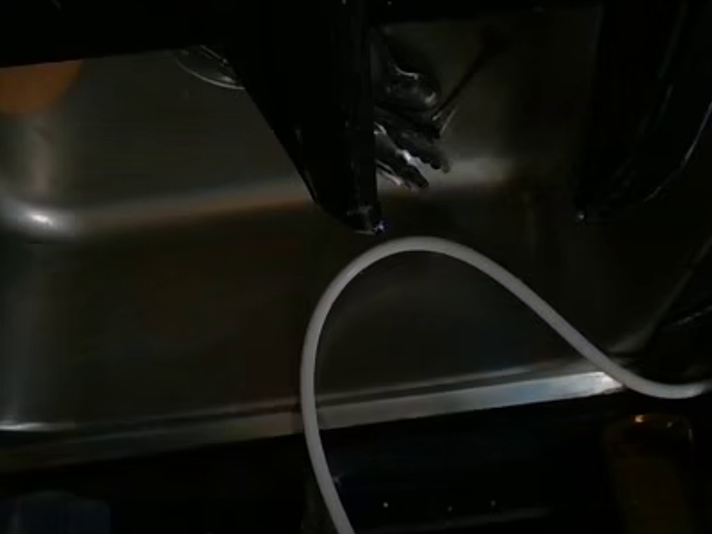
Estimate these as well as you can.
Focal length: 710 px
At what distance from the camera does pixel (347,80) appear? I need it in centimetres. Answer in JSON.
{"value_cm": 7.7}
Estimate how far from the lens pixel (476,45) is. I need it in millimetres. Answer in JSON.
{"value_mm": 498}
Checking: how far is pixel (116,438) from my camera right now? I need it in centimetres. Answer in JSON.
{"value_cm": 52.0}
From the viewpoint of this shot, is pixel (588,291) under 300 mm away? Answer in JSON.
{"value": false}
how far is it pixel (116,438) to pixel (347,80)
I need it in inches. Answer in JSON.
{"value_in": 19.6}
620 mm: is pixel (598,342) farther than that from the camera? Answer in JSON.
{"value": false}
